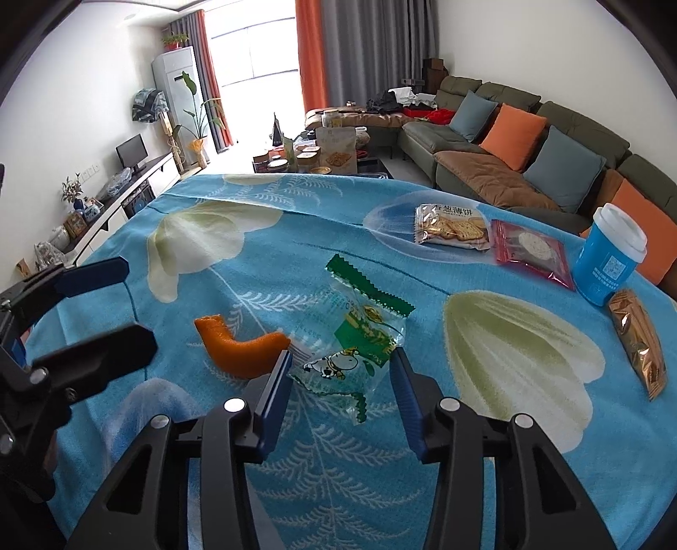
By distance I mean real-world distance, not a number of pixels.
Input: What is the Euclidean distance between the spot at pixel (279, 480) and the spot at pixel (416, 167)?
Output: 2.211 meters
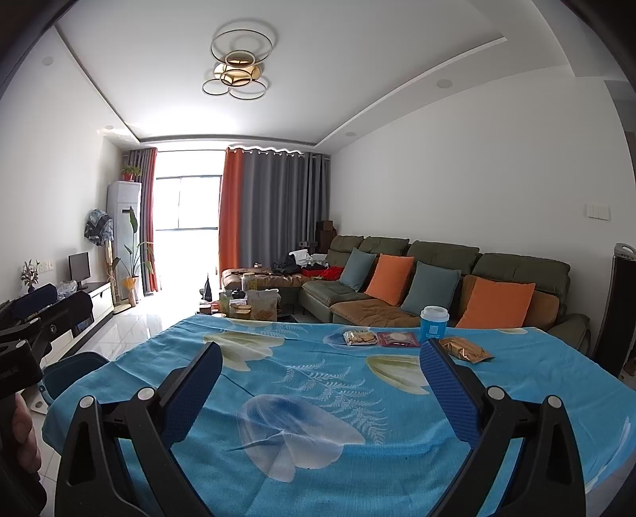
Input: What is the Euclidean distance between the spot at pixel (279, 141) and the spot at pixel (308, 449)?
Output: 4.026 meters
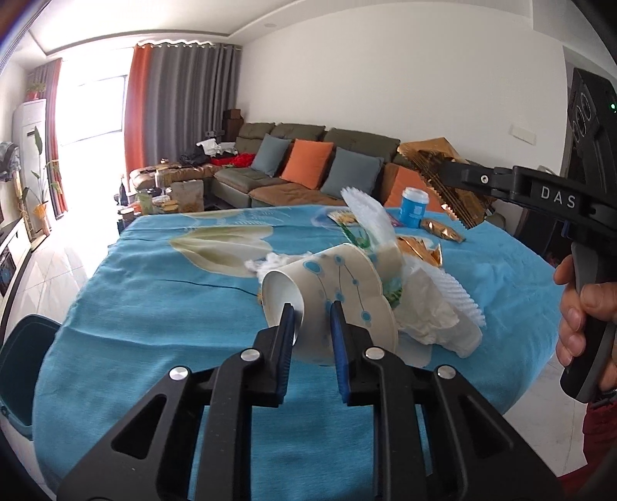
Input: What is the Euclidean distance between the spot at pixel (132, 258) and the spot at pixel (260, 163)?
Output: 2.190 meters
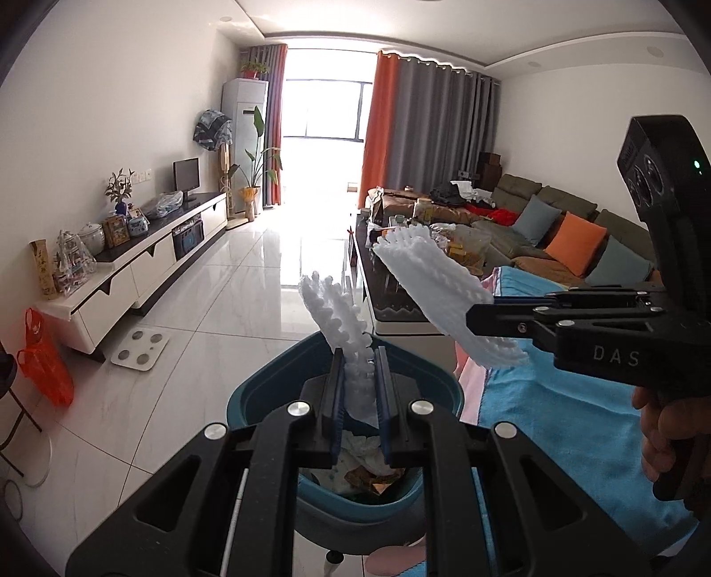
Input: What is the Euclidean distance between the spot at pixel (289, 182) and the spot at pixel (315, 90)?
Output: 1.435 meters
